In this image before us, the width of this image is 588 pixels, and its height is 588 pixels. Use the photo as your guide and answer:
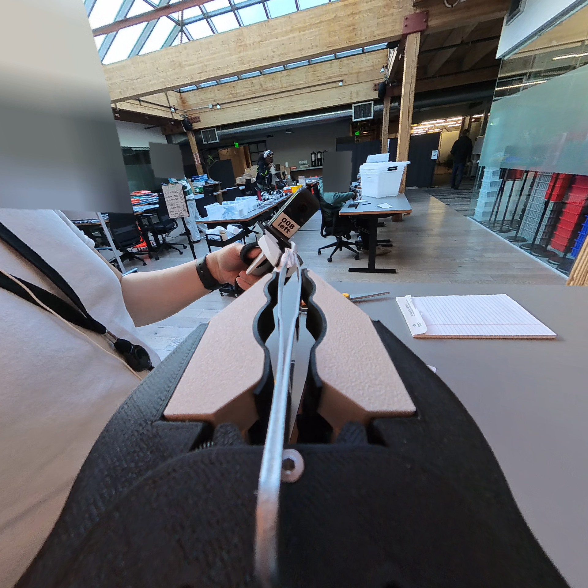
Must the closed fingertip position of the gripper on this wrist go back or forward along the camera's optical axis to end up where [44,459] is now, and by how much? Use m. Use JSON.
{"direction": "forward", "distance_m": 0.046}

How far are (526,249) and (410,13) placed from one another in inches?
151.48

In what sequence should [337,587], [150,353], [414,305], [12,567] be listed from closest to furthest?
[337,587]
[12,567]
[150,353]
[414,305]

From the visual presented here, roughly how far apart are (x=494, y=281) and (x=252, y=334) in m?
3.249

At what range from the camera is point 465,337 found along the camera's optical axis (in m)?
0.396

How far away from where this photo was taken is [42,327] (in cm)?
22.4

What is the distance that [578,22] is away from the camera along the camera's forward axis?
96.30 inches

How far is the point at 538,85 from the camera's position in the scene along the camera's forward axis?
297.1 cm

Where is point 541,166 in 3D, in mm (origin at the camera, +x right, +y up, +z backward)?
(2900, 1497, -2889)

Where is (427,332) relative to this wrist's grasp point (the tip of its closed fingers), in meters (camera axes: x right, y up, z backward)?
(0.226, -0.077, -0.260)

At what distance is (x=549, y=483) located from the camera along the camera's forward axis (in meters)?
0.221

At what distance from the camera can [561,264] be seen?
8.948 ft

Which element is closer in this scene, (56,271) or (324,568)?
(324,568)

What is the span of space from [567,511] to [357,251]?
3721 mm

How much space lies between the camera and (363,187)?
3.558m

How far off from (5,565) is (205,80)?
6308 mm

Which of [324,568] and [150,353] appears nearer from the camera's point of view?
[324,568]

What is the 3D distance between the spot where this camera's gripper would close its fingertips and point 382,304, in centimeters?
40.4

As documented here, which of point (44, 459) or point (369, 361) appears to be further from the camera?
point (44, 459)

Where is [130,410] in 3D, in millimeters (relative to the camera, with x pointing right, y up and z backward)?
(-43, -31, -65)

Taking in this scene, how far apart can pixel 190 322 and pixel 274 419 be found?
261.7cm

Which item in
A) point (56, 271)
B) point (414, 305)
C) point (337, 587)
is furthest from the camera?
point (414, 305)

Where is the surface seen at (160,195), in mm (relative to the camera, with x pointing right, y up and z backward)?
(-2335, 1718, -4319)

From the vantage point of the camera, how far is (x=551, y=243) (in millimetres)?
2992

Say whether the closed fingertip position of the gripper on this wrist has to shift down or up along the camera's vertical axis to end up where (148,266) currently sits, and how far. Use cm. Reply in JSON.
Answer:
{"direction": "up", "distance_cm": 44.3}

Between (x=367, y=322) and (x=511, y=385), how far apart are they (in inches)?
13.66

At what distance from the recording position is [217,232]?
2.524m
